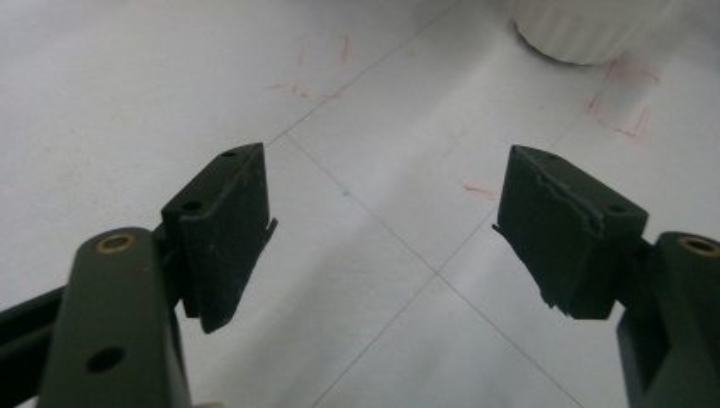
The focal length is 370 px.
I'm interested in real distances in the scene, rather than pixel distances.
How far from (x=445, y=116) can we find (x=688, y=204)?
0.109 meters

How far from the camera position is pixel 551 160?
0.092 m

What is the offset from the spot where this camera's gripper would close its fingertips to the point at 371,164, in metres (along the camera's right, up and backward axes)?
(0.000, 0.013, -0.057)

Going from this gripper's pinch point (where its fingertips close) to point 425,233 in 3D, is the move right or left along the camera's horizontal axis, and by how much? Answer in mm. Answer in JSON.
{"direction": "right", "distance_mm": 22}

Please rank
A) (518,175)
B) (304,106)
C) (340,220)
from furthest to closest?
(304,106) → (340,220) → (518,175)

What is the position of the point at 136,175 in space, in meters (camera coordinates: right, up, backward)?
(-0.098, 0.012, -0.161)

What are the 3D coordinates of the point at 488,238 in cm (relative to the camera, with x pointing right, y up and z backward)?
(5.2, -1.4, -15.0)

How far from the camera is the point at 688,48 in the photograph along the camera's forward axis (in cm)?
19.2

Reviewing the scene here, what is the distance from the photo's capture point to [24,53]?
190 mm

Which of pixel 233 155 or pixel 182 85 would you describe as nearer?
pixel 233 155

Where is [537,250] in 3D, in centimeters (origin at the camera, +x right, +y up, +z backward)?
(4.4, -1.2, -9.1)

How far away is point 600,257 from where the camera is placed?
0.241 ft

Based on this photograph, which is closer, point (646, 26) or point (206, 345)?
point (206, 345)

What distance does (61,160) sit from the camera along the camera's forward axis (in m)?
0.163

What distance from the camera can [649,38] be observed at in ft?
0.642

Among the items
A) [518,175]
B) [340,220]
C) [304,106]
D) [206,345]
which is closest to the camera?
[518,175]

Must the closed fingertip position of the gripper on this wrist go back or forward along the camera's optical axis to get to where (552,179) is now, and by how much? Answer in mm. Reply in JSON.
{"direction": "back", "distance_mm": 23}

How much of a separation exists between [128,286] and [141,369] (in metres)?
0.019

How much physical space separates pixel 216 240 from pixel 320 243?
73mm

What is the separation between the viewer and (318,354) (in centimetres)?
13.1

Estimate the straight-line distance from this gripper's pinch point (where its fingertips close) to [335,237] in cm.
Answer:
4.8

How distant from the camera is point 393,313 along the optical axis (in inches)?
5.41

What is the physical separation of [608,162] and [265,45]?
0.177 m

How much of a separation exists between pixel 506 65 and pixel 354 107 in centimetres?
8.3

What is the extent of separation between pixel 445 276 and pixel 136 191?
0.134m

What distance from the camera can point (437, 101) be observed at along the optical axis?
17.9 cm
